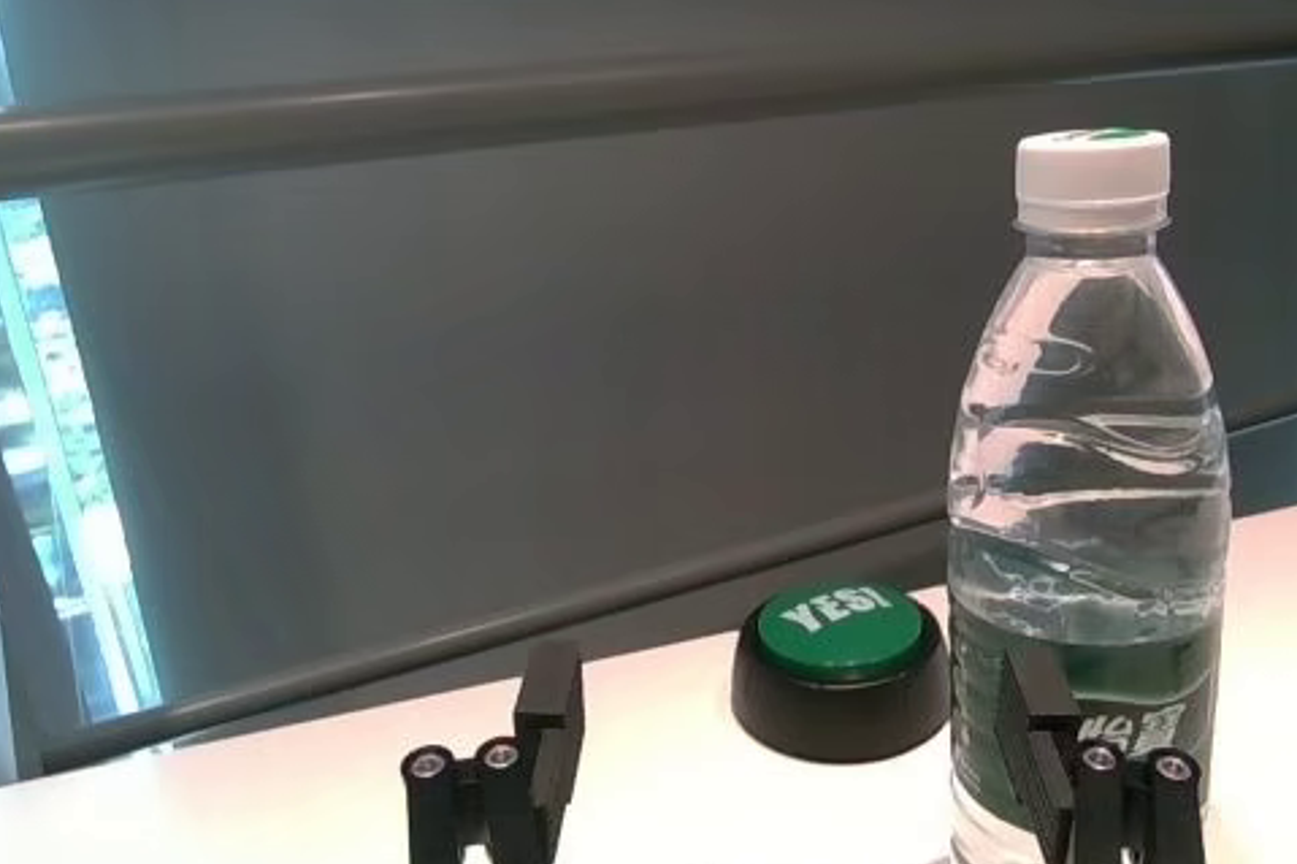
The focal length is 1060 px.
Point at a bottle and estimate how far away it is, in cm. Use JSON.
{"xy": [1089, 480], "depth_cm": 21.9}
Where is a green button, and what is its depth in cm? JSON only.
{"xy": [827, 632], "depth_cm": 39.9}
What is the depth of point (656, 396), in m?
0.977
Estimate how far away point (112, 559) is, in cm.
84.1
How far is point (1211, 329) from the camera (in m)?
1.246
